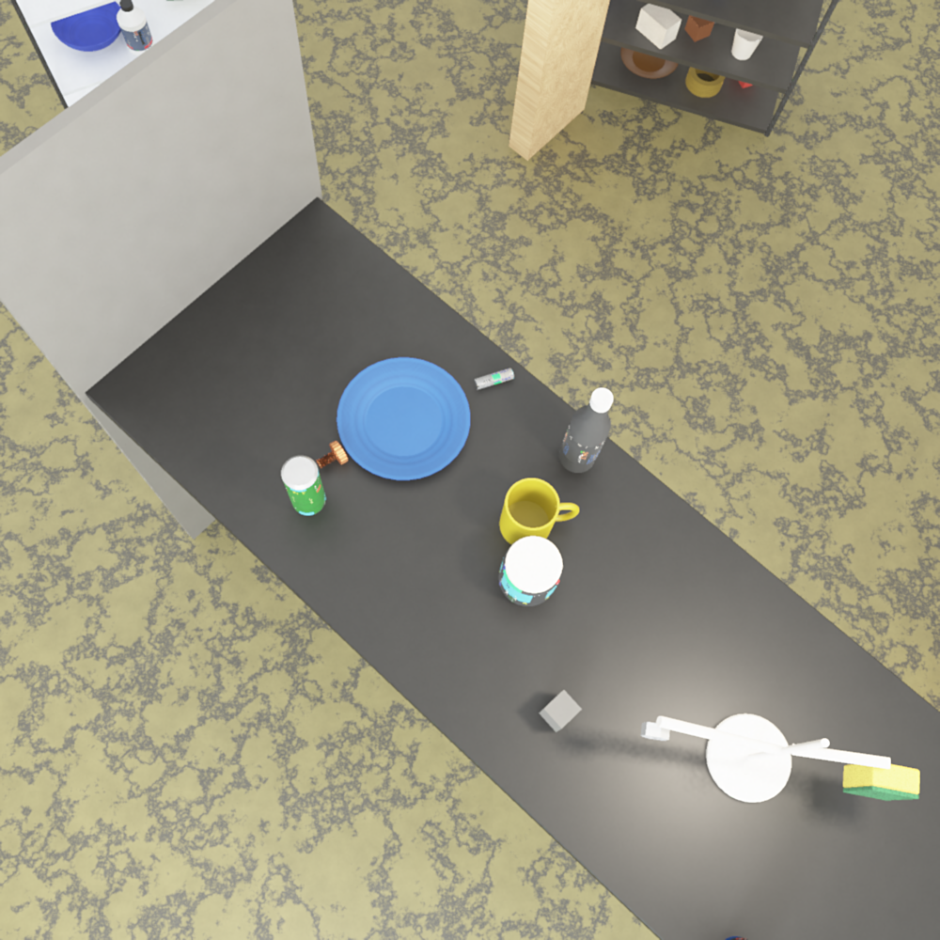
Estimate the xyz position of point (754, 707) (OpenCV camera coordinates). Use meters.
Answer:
(0.430, 0.359, 1.454)

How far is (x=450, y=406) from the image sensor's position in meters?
1.587

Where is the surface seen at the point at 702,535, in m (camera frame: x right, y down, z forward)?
(0.374, 0.105, 1.544)

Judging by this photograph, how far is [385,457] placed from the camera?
155.4 centimetres

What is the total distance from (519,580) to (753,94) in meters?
2.146

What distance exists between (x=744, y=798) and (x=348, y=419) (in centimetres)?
83.5

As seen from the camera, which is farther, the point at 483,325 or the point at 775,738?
the point at 483,325

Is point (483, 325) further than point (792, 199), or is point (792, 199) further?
point (792, 199)

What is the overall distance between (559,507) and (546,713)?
11.99 inches

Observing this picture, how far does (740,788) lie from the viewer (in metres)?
1.399

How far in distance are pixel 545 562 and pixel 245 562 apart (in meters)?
1.157

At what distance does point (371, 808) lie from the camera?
2178 millimetres

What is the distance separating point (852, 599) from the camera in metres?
2.404

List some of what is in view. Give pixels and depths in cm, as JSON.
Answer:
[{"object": "block", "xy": [560, 711], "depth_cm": 137.9}, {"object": "bottle", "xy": [587, 432], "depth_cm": 142.8}]

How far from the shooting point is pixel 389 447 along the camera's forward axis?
156.3cm

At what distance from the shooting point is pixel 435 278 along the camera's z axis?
265.8 centimetres

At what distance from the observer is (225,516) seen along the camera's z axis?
59.60 inches

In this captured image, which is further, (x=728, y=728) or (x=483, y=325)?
(x=483, y=325)
